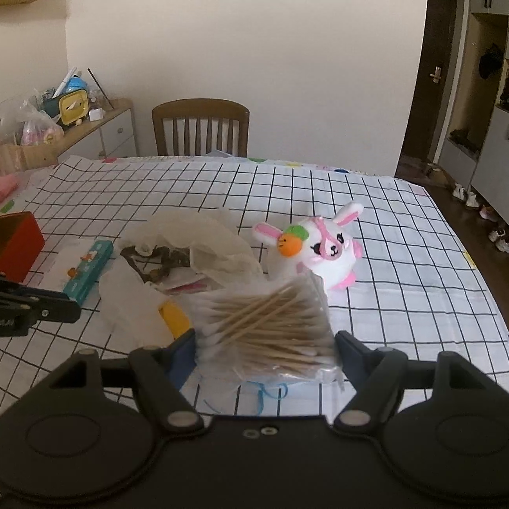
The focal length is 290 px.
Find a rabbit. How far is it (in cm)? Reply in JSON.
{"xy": [318, 244], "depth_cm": 29.4}
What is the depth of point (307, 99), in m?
1.102
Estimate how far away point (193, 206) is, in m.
0.479
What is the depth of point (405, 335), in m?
0.306
